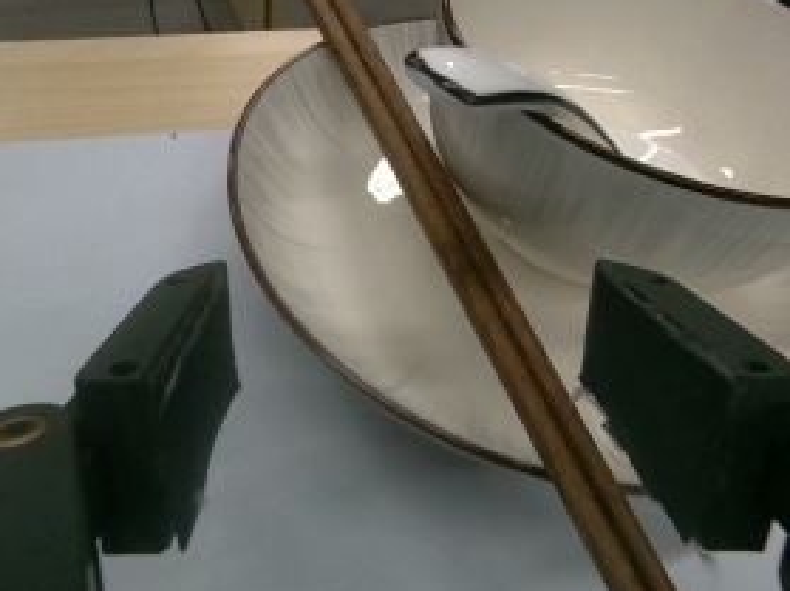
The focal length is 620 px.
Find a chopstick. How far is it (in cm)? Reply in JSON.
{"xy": [627, 564], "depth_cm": 9.5}
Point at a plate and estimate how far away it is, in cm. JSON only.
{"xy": [332, 241], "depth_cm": 18.4}
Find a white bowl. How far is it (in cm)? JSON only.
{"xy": [754, 117], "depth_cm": 17.7}
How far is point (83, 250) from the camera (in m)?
0.18
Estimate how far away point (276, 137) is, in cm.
19.0
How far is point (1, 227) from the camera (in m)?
0.18
